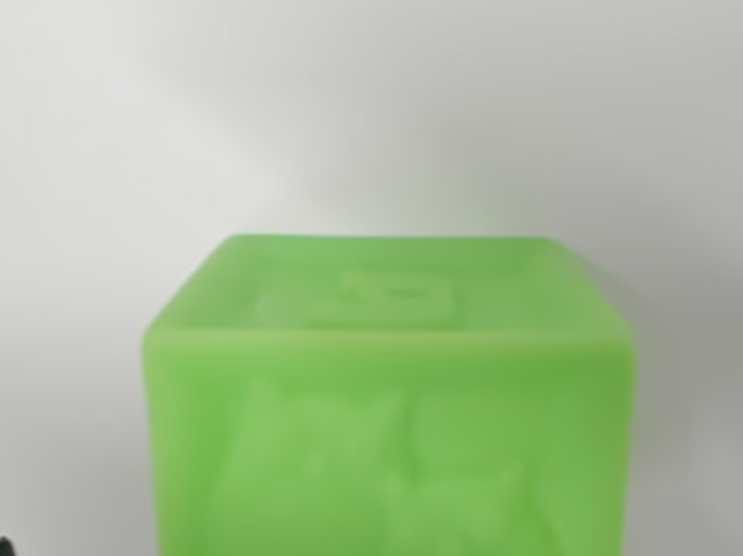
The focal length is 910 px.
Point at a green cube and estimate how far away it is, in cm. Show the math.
Location: (390, 417)
Edges: (157, 490), (624, 494)
Span in pixels = sqrt((624 - 157)**2 + (494 - 490)**2) = 467 px
Real span ~ 5.1 cm
Depth = focal length * real span / span in pixels = 910 * 5.1 / 467 = 9.9 cm
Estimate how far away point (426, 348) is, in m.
0.097
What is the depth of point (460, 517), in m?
0.102
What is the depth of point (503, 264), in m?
0.128
